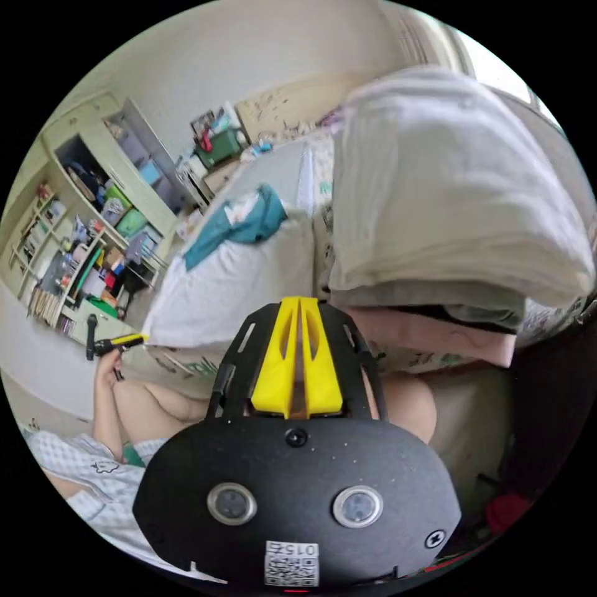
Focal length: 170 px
Measured from the camera, the teal garment near (246, 226) is 59.3cm away.
Measured from the camera, the shirt near (236, 280) is 48.9cm away.
Measured from the camera, the point at (252, 231) is 56.5cm away.
Measured from the camera, the point at (161, 226) is 216.1cm away.
Measured from the camera, the point at (238, 287) is 47.0cm away.
Measured from the camera, the point at (242, 279) is 48.0cm away.
Going straight from the shirt near (236, 280) to the point at (170, 245) covers 281.6cm.
